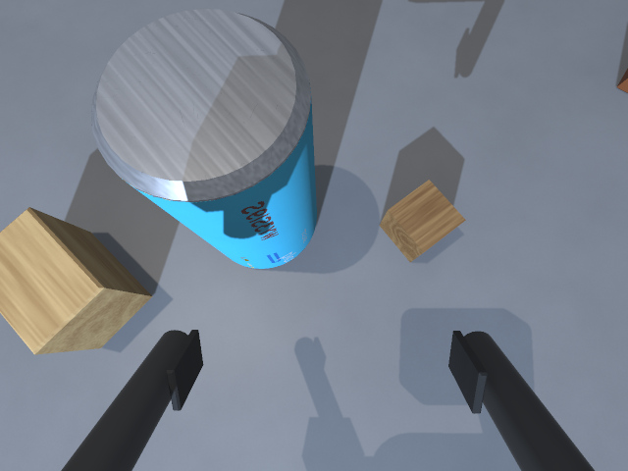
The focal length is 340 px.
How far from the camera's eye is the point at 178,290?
0.676ft

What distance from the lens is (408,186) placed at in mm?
220

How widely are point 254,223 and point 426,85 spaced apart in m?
0.183

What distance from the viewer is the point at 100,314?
172mm

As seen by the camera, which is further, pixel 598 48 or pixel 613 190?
pixel 598 48

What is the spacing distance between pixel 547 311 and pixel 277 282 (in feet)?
0.518

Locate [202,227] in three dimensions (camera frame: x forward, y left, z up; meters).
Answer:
(0.120, 0.039, 0.003)

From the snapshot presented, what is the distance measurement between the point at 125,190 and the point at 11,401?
0.135 meters

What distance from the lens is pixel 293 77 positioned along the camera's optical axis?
99 mm

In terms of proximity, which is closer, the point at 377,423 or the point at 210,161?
the point at 210,161

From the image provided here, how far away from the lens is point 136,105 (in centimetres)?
9.8

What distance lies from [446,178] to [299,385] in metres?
0.155

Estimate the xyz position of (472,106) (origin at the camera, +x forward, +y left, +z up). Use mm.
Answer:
(234, -108, 88)

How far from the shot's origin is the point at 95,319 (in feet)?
0.563

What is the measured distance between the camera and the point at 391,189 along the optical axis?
0.721 ft

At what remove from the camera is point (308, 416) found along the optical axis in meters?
0.187

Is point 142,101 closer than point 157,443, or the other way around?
point 142,101
